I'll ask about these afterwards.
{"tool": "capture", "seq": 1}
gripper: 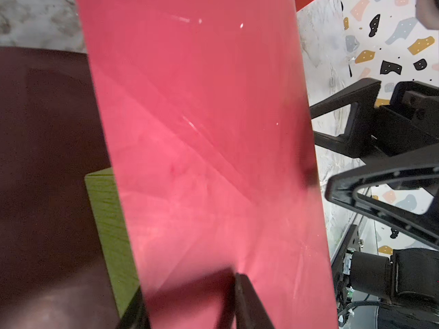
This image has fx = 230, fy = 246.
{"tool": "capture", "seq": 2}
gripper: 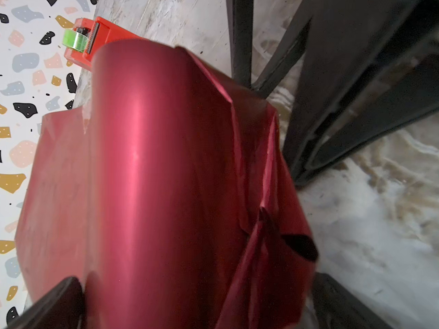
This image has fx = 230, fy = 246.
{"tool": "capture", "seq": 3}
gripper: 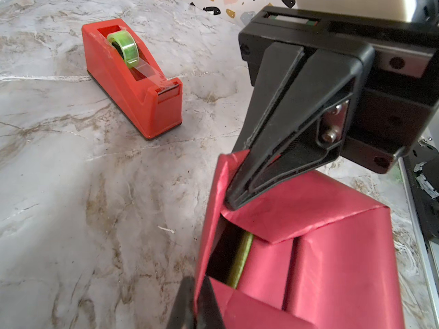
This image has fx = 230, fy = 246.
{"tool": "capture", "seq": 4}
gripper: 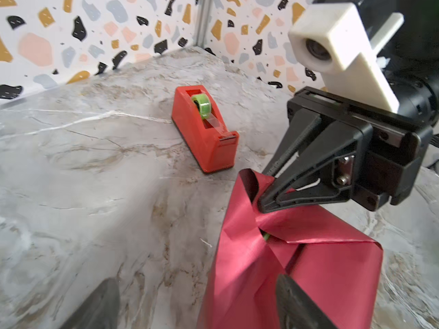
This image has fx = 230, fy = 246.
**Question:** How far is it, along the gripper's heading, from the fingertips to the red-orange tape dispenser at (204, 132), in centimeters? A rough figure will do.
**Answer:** That'd be 29 cm.

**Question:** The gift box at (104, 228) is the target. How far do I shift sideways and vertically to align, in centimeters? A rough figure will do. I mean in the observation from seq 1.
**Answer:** 5 cm to the left and 0 cm up, roughly.

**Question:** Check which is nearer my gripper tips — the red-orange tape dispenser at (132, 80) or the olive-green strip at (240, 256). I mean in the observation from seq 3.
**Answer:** My pick is the olive-green strip.

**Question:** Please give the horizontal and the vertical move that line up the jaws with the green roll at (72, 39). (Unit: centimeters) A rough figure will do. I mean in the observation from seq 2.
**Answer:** Needs 16 cm to the left and 9 cm up to point at the green roll at (72, 39).

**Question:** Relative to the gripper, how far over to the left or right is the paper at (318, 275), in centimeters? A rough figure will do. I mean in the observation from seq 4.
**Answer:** Probably 8 cm to the right.

